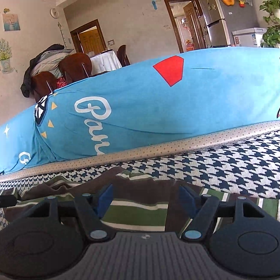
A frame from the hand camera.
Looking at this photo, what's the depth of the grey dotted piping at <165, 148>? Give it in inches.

11.5 inches

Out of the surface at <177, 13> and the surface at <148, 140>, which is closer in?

the surface at <148, 140>

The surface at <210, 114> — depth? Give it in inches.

11.2 inches

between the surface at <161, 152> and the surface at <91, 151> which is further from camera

the surface at <91, 151>

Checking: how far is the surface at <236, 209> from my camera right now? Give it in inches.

2.6 inches

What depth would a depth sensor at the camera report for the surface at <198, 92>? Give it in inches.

11.0 inches

